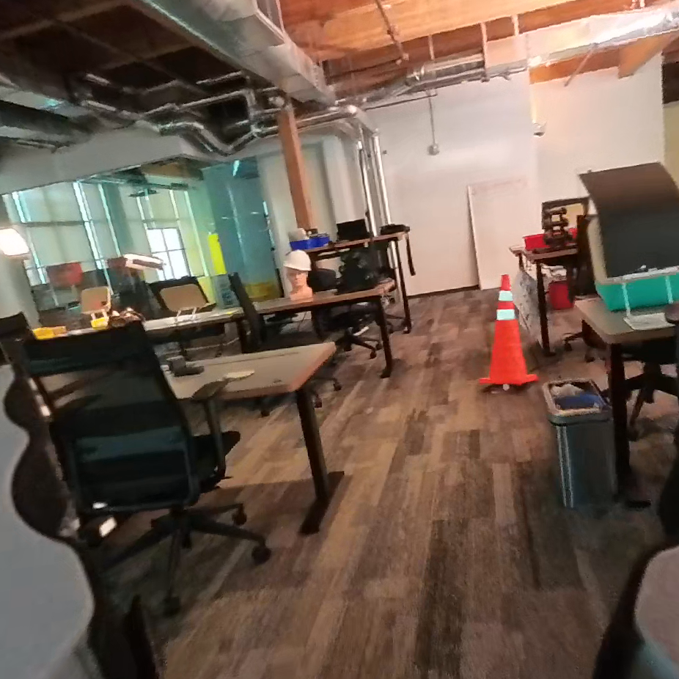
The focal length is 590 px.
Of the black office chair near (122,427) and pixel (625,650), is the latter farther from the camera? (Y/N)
N
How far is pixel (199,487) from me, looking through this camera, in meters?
2.011
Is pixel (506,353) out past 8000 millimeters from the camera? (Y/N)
N
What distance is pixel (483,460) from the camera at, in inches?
108.2
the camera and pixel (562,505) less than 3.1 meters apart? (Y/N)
Y
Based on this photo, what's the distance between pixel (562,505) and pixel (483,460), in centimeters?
59.2
